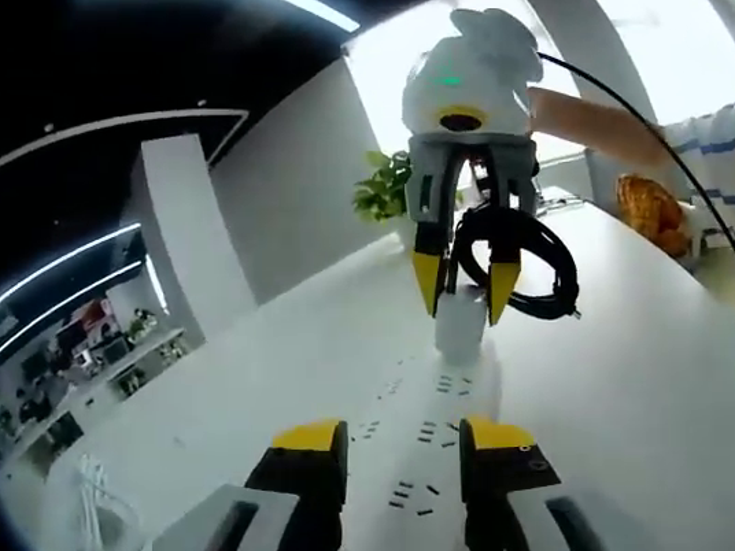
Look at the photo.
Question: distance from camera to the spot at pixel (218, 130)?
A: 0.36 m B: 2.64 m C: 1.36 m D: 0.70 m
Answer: B

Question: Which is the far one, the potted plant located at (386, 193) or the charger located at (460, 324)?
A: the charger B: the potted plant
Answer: B

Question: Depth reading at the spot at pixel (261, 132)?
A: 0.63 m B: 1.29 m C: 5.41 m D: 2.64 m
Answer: D

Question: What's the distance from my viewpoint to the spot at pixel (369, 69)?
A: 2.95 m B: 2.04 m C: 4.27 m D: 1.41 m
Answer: B

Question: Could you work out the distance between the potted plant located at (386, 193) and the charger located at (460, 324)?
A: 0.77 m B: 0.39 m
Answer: A

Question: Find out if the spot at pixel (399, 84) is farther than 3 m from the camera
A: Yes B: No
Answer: B

